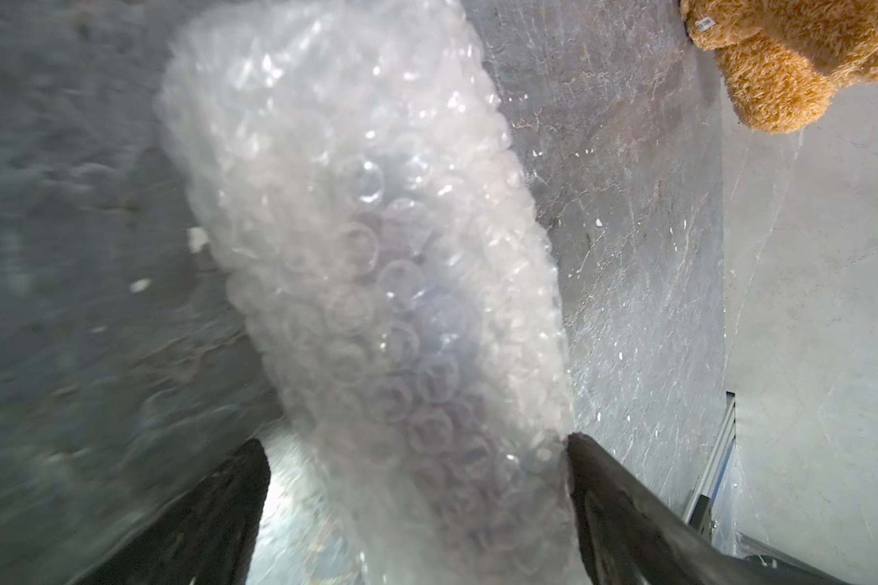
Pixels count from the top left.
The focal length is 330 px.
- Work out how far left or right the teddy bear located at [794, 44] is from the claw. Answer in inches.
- Right by 12.6 in.
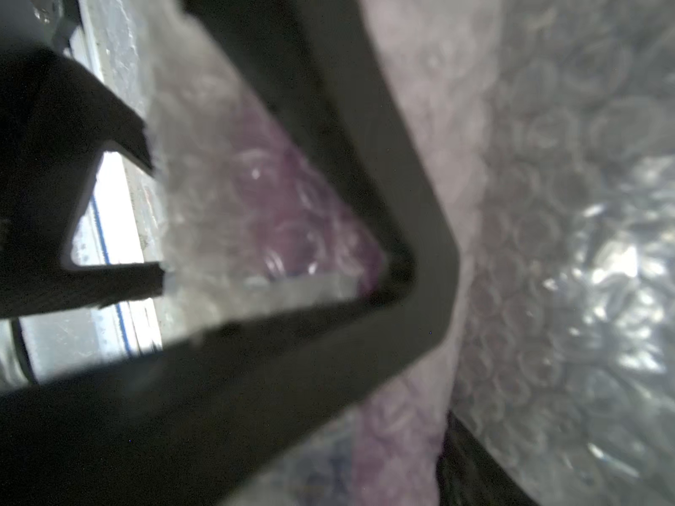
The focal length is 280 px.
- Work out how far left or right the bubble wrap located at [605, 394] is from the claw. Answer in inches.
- Right by 2.6 in.
